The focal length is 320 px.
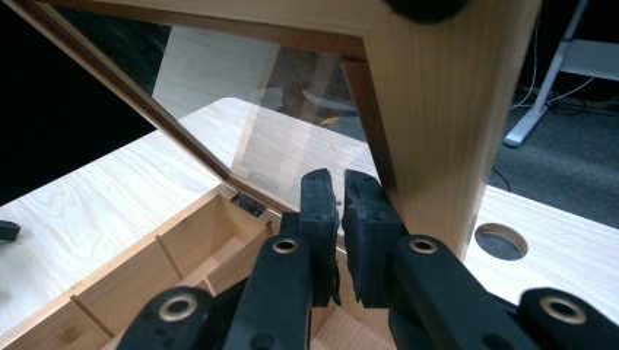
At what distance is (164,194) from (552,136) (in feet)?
6.082

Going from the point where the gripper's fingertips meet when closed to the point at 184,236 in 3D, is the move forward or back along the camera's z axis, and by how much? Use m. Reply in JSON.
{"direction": "forward", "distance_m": 0.183}

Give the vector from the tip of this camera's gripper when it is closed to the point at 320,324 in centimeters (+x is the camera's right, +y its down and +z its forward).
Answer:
(0.1, 12.5, 16.5)

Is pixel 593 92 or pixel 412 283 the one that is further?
pixel 593 92

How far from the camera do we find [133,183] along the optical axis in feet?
1.493

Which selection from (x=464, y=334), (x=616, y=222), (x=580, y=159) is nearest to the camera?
(x=464, y=334)

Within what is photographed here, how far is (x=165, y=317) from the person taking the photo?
55 millimetres

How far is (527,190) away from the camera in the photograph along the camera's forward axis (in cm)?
131.5

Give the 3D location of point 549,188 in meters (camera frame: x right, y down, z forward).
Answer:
(1.004, 0.059, 1.313)

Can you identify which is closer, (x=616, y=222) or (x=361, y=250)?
(x=361, y=250)

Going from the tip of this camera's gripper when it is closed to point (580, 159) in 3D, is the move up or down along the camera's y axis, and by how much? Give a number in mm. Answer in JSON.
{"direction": "up", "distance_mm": 75}

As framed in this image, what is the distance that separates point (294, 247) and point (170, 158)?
1.566 feet

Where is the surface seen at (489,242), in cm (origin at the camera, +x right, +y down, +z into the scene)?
(19.9, 7.5, 34.7)

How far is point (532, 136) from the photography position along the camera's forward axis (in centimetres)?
160.5

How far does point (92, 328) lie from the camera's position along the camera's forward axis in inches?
9.96

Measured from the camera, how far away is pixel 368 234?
7.7cm

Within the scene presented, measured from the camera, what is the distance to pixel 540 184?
4.387 ft

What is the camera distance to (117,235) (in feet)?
1.240

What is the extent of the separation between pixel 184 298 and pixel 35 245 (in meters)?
0.443

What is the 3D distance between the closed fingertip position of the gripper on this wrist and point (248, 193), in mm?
206

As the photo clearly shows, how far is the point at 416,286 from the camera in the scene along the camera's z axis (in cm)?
6.1

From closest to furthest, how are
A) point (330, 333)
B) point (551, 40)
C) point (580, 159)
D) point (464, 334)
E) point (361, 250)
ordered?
point (464, 334) < point (361, 250) < point (330, 333) < point (580, 159) < point (551, 40)

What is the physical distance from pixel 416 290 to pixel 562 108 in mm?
2285

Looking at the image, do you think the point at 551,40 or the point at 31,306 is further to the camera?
the point at 551,40

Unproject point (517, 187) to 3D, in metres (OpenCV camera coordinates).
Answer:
(0.883, 0.054, 1.335)

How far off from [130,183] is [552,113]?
2.121m
